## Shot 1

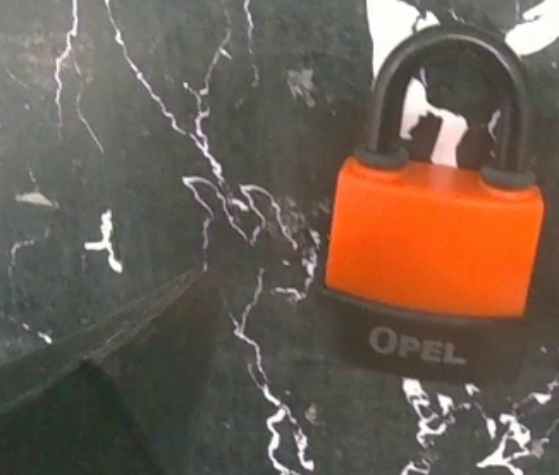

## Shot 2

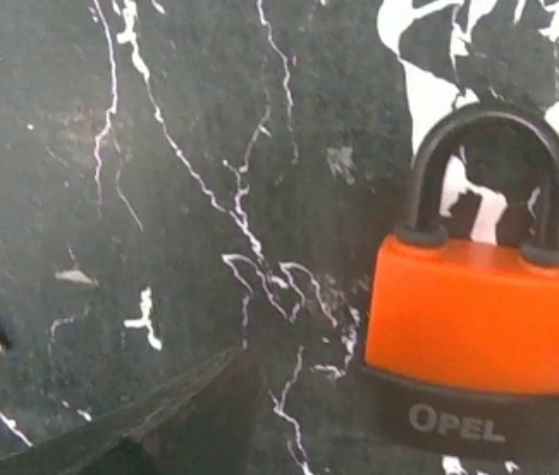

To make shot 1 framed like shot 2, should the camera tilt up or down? Up
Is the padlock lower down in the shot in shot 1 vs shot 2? No
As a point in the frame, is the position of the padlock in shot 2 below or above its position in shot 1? Below
